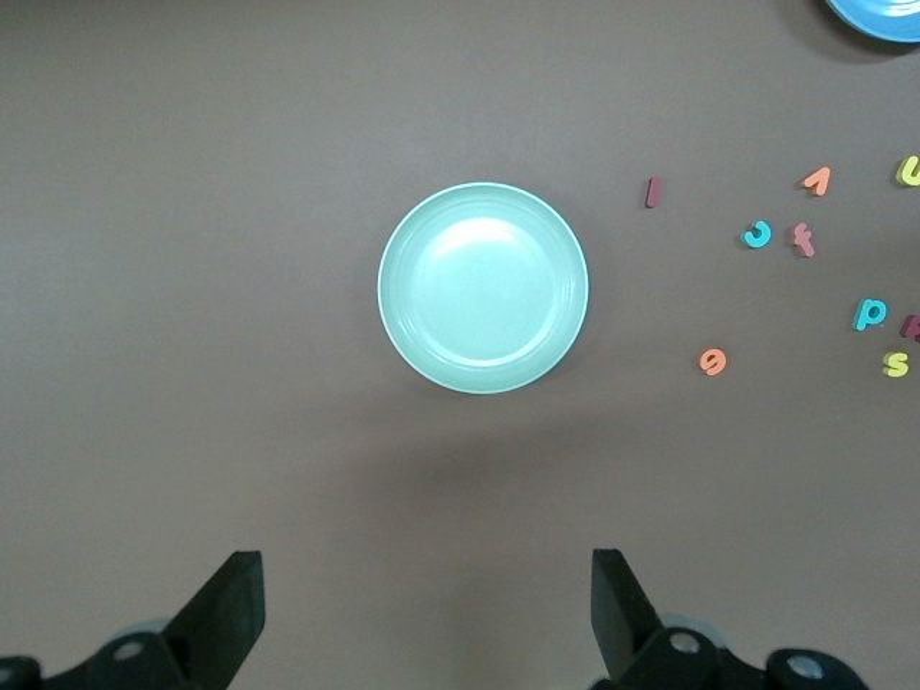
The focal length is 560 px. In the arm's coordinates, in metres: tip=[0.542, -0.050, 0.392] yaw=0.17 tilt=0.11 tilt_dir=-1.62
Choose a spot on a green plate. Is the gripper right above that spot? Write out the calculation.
Green plate: pixel (483, 289)
Where the gripper would land: (463, 338)
Error right in the image: about 0.020 m
Error up in the image: about 0.046 m
Image right, in the arm's axes = (cos(yaw), sin(yaw)) = (cos(0.17), sin(0.17)) = (0.986, 0.169)
Image up, in the arm's axes = (-sin(yaw), cos(yaw)) = (-0.169, 0.986)
Move = error right * image right + error up * image up = 0.020 * (0.986, 0.169) + 0.046 * (-0.169, 0.986) = (0.012, 0.049) m
New position = tip + move = (0.542, -0.050) + (0.012, 0.049) = (0.554, -0.001) m
Distance to move = sqrt(0.012^2 + 0.049^2) = 0.050 m
Lined up (within 0.02 m)? 0.050 >= 0.02, so no
